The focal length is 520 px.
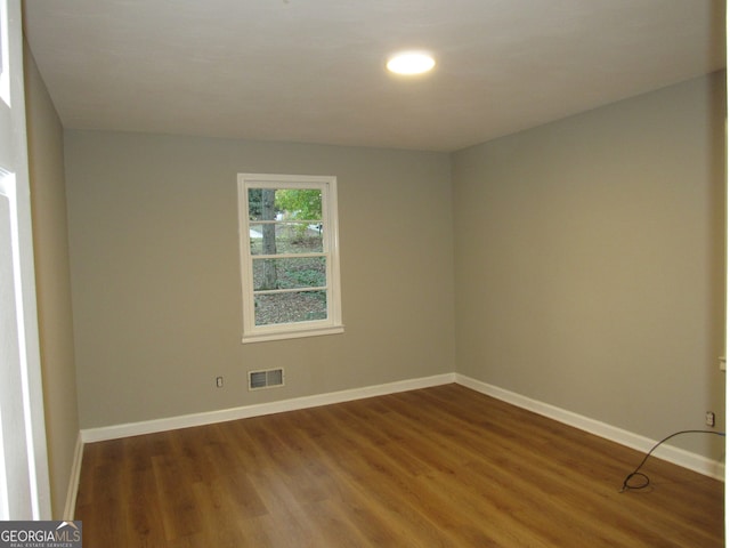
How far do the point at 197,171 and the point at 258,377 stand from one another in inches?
72.3

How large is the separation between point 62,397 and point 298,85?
2231 mm

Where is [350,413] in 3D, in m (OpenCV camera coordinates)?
(-0.13, 1.23, 4.55)

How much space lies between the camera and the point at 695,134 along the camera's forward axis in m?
3.12

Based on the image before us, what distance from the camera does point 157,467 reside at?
3.53 m

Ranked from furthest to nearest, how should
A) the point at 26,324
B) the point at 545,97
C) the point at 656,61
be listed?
the point at 545,97
the point at 656,61
the point at 26,324

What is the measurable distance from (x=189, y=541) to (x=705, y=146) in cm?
362

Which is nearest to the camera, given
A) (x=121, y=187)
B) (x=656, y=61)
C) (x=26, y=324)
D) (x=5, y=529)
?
(x=5, y=529)

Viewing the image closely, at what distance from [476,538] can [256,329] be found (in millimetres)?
2666

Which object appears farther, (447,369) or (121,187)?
(447,369)

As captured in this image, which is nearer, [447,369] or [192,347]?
[192,347]

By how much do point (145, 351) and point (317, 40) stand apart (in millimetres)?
2913

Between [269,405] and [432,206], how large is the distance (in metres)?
2.51

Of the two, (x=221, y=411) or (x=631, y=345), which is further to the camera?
(x=221, y=411)

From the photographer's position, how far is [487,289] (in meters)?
4.94

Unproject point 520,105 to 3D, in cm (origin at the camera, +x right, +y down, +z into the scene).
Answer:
(107, -116, 356)

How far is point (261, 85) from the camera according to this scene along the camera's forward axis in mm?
2961

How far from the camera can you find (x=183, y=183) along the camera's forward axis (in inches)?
167

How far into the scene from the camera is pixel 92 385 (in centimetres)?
402

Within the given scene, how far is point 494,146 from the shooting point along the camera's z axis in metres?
4.72

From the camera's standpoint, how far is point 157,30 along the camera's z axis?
7.25 feet

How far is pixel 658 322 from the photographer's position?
3404 mm

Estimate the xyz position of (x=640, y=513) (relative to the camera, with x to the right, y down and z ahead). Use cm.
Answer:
(147, 128, 276)
